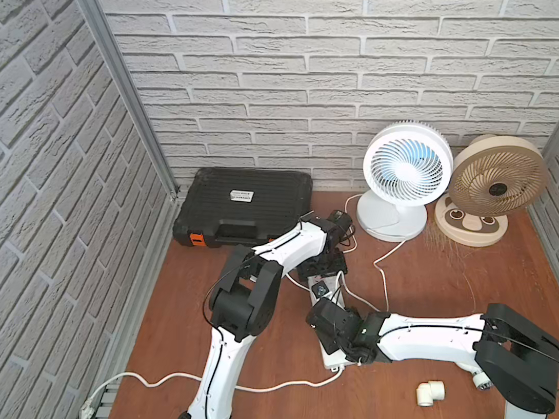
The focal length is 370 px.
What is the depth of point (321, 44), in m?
0.897
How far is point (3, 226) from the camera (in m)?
0.616
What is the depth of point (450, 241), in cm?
110.6
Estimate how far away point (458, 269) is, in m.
1.042
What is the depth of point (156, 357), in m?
0.884
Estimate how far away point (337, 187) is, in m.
1.262
